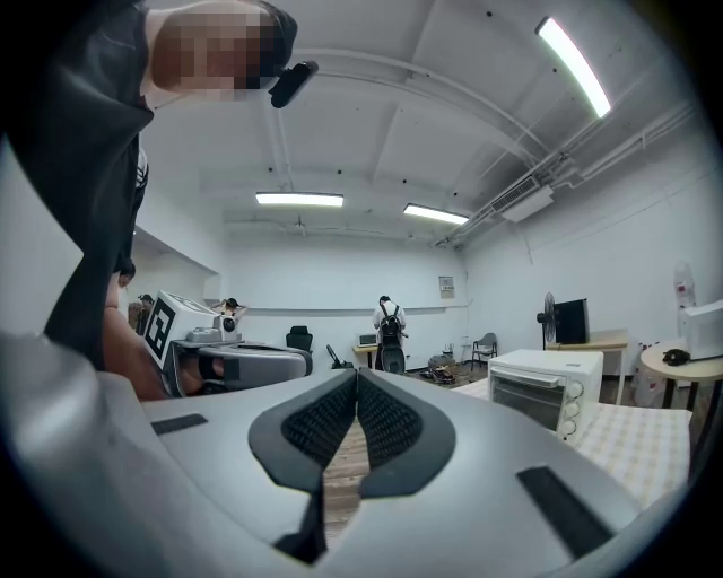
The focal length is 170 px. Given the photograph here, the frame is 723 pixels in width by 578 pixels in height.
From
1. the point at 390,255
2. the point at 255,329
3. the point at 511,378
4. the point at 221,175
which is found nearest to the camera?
the point at 511,378

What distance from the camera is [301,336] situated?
2.959 meters

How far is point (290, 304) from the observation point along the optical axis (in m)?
3.151

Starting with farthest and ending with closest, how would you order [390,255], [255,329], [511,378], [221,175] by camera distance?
[390,255] → [255,329] → [221,175] → [511,378]

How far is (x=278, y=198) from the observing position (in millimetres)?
1976

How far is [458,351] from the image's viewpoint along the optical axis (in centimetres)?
365.8

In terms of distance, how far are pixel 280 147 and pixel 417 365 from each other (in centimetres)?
457.6

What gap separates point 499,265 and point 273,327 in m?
4.766

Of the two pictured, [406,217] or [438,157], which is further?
[406,217]

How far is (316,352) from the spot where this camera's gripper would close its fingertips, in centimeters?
334.0

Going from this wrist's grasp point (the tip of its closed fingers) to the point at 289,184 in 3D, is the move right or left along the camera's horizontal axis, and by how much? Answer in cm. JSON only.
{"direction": "left", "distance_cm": 113.8}

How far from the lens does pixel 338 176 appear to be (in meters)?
2.374

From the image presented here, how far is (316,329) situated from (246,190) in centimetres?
279.4

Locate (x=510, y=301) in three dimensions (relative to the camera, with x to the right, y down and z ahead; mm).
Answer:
(2920, 293, 2777)

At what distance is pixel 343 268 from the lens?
3.473m

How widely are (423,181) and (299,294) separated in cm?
301.3

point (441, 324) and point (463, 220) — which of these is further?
point (441, 324)

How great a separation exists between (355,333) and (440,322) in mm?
1991

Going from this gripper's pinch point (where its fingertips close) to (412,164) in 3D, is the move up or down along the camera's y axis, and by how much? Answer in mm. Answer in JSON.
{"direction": "up", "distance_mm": 1889}

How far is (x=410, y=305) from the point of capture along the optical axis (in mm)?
3621

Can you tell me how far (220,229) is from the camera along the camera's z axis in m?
2.733

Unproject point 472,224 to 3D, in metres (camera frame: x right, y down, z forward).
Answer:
(2.253, -1.303, 3.045)

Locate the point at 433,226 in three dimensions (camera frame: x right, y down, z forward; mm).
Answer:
(1605, -1402, 3635)

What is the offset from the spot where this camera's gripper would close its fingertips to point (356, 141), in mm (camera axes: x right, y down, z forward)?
(-82, -1957, 1722)

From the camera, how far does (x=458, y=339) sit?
12.200ft

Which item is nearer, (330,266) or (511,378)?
(511,378)

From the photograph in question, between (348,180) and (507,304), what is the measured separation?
3.778m
